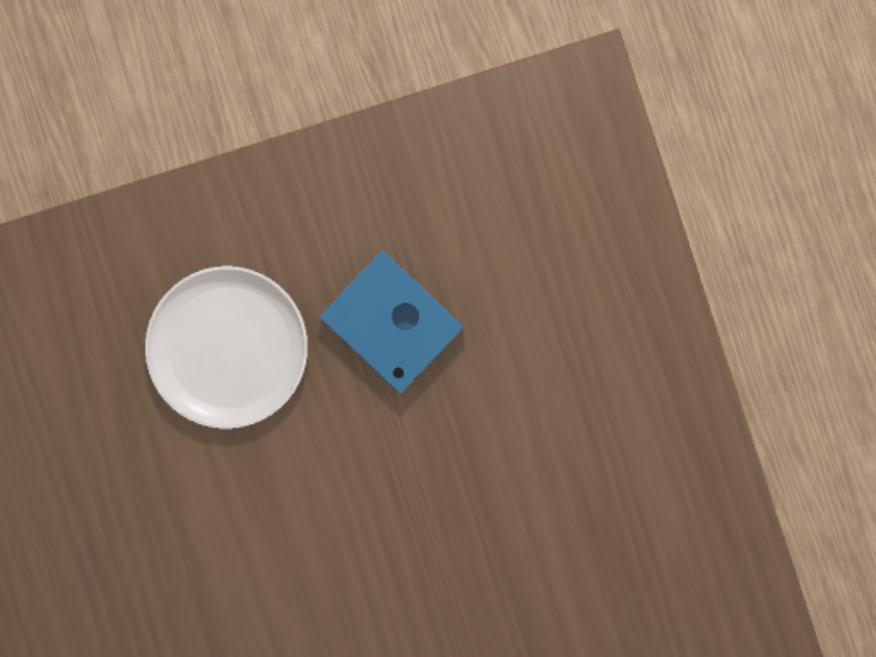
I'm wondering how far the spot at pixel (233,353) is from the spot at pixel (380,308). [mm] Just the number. 129
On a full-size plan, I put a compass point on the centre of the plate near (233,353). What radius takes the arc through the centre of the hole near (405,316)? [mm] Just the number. 149
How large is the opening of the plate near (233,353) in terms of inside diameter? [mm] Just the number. 128
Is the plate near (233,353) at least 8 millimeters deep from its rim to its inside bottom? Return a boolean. True
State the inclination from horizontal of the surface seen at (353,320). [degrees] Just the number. 0
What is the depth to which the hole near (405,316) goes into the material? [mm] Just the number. 15
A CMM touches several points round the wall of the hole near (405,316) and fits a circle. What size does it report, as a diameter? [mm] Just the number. 22
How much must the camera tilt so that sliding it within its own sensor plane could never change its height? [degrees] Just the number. 1
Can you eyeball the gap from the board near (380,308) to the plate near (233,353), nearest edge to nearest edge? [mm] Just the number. 14
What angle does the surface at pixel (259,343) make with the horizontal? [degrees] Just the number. 0
